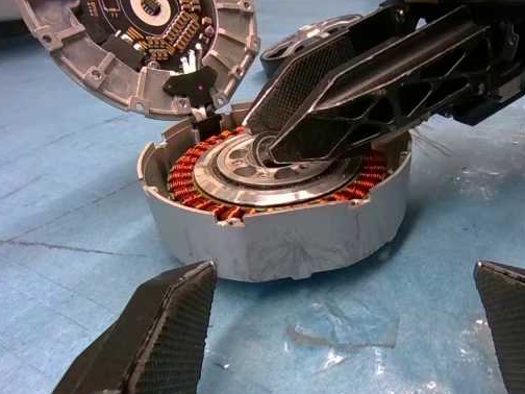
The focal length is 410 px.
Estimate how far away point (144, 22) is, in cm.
15.9
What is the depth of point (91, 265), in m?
0.149
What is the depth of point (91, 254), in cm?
15.4
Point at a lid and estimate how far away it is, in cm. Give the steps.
Position in the image: (159, 53)
Edge pixels: (51, 54), (255, 54)
Span in the image = 255 - 51 = 204 px
Real span ≈ 7.9 cm
Distance from the camera = focal length · real span / span in the image = 410 · 7.9 / 204 = 15.9 cm
